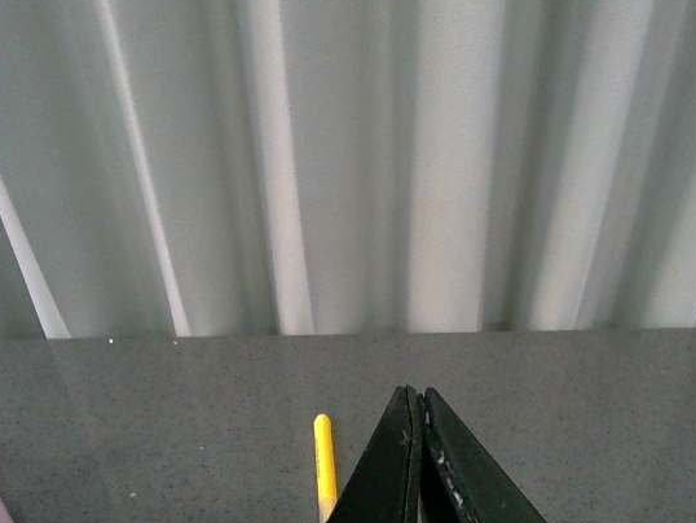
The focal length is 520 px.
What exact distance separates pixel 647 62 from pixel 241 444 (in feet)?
1.745

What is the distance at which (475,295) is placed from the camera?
0.612 meters

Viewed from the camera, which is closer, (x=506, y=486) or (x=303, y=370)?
(x=506, y=486)

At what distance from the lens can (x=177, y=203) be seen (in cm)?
56.4

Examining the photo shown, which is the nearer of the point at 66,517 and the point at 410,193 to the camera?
the point at 66,517

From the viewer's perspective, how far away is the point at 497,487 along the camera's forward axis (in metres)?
0.069

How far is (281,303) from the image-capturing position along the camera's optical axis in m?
0.630

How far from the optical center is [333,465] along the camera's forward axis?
440 millimetres

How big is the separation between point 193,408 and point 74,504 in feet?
0.437

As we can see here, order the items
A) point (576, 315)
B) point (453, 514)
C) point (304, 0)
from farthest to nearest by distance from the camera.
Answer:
point (576, 315) > point (304, 0) > point (453, 514)

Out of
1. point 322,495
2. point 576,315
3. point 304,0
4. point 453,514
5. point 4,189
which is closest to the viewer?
point 453,514

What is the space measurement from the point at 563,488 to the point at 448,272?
0.261 meters

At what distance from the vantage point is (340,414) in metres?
0.507

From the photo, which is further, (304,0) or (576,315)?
(576,315)

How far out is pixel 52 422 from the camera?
0.514m

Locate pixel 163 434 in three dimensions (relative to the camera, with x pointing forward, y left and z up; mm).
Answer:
(492, 178, -167)

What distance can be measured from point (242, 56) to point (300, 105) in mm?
82

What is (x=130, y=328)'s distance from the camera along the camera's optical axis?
0.687 meters

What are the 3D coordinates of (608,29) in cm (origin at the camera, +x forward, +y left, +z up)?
(47.1, -23.8, 21.2)

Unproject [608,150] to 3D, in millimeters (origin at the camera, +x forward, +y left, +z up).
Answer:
(516, -263, 112)

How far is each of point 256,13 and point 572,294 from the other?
45.9 cm

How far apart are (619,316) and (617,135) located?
0.934ft

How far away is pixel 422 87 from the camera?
1.688ft
